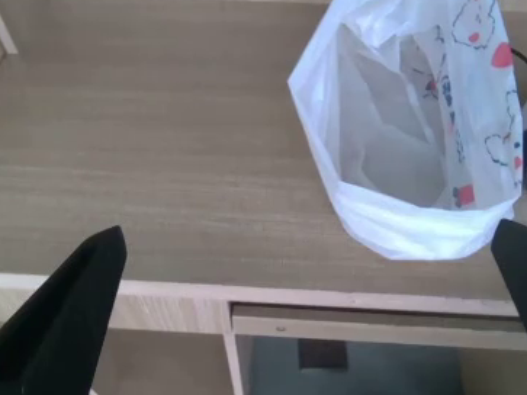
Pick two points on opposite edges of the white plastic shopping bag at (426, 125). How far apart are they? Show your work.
True size ~ 18.3 cm
Edge pixels: (302, 125), (523, 125)
Apparent size = 523 - 302 = 221 px
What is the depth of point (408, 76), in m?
0.574
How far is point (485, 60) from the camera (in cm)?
44.5
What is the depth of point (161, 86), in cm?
57.7
